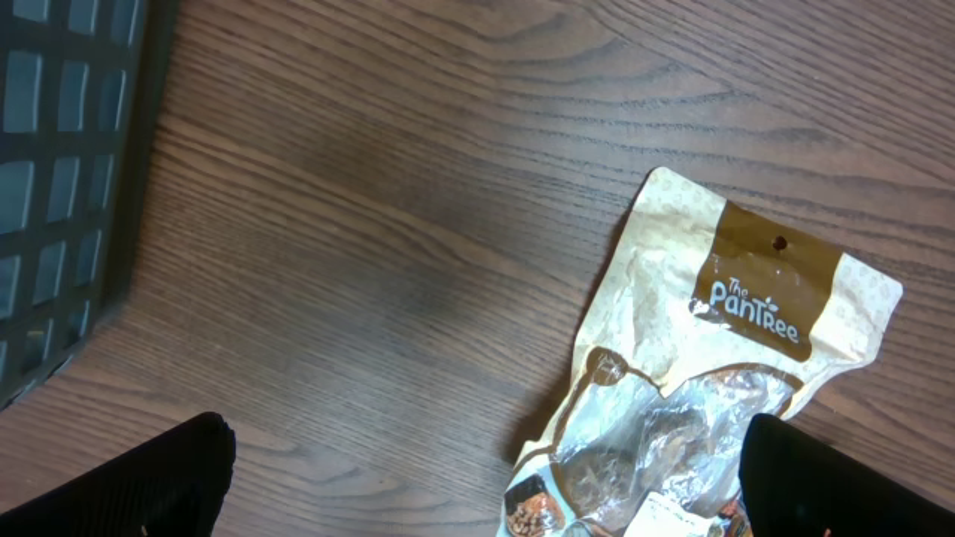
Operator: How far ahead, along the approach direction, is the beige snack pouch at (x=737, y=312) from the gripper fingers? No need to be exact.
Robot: Around 14 cm to go.
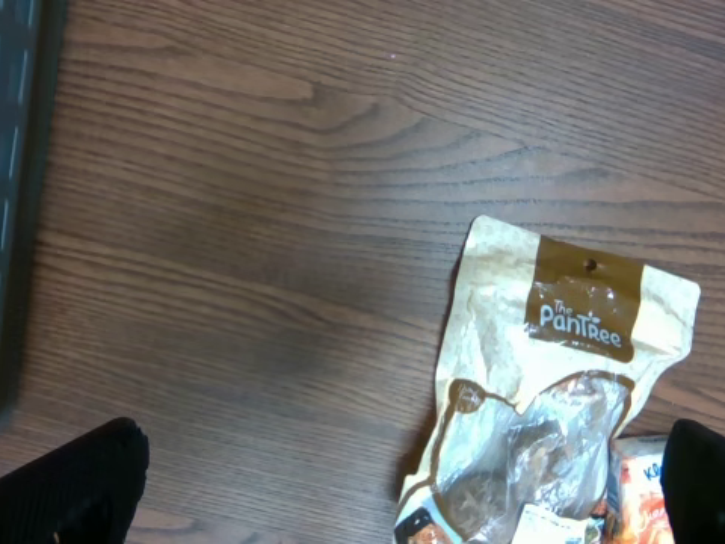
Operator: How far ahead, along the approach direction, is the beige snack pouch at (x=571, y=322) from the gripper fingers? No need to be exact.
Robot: Around 18 cm to go.
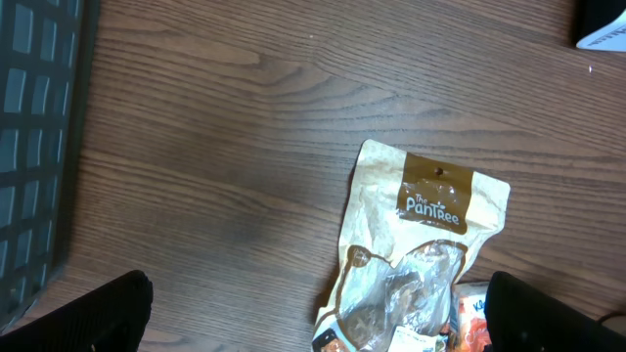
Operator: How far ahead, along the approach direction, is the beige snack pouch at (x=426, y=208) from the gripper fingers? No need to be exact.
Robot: Around 18 cm to go.
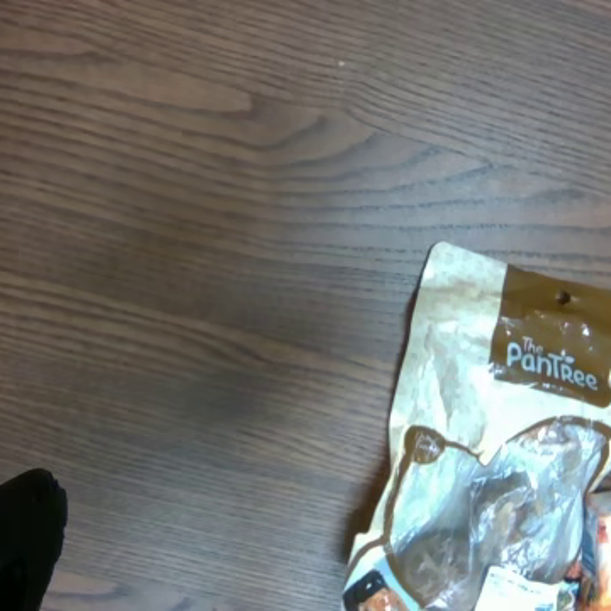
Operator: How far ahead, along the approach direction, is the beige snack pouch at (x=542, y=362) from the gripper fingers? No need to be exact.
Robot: Around 18 cm to go.
